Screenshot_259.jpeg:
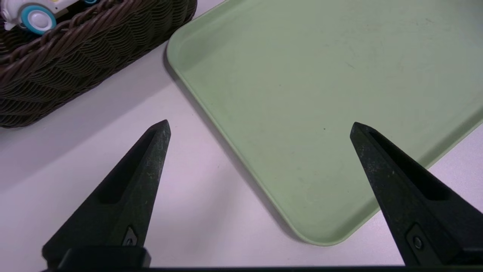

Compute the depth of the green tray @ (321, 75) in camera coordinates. approx. 26.0 centimeters
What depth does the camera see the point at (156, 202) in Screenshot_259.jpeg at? approx. 23.1 centimeters
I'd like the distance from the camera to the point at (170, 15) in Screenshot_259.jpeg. approx. 23.3 centimeters
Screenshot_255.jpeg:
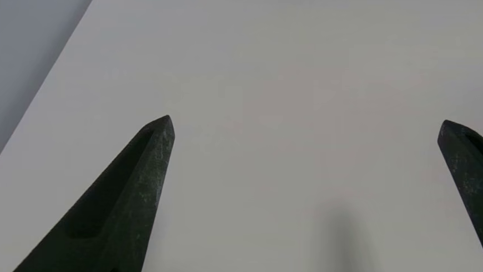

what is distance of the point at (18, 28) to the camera approx. 35.2 centimeters
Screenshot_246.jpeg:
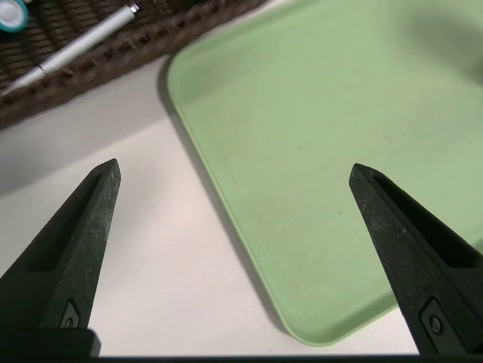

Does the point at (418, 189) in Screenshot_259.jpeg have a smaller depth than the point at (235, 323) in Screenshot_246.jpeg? yes
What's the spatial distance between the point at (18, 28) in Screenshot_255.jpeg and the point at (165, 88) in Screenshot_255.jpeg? approx. 16.2 centimeters
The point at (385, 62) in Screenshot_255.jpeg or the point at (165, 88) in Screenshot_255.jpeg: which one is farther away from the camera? the point at (165, 88) in Screenshot_255.jpeg
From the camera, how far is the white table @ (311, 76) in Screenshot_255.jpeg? approx. 27.0 centimeters
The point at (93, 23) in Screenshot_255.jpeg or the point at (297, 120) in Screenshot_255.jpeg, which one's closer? the point at (297, 120) in Screenshot_255.jpeg
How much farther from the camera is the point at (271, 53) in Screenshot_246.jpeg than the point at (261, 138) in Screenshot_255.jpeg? 4.4 centimeters
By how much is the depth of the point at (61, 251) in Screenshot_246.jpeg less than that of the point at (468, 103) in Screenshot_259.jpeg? 17.5 centimeters
